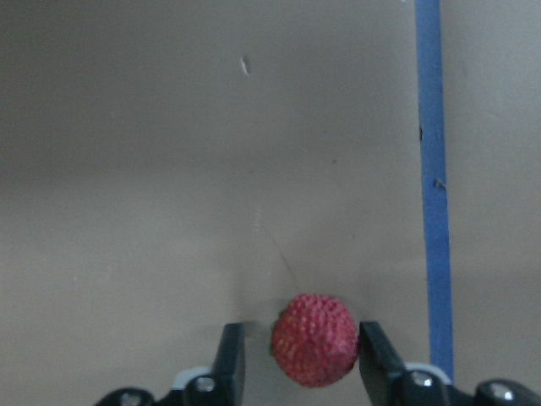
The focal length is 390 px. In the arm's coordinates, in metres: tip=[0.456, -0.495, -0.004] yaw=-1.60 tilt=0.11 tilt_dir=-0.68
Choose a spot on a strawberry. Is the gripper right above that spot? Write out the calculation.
Strawberry: pixel (314, 340)
Spot straight below the gripper: (301, 345)
Gap right in the image: about 0.001 m
Gap up in the image: about 0.014 m
Image right, in the arm's axes = (cos(yaw), sin(yaw)) = (cos(-1.60), sin(-1.60)) = (-0.029, -1.000)
Image up, in the arm's axes = (-sin(yaw), cos(yaw)) = (1.000, -0.029)
Move = gap right * image right + gap up * image up = 0.001 * (-0.029, -1.000) + 0.014 * (1.000, -0.029) = (0.014, -0.001) m
Goal = tip + move = (0.456, -0.495) + (0.014, -0.001) = (0.470, -0.496) m
Distance to move = sqrt(0.014^2 + (-0.001)^2) = 0.014 m
Lined up (within 0.02 m)? 0.014 < 0.02, so yes
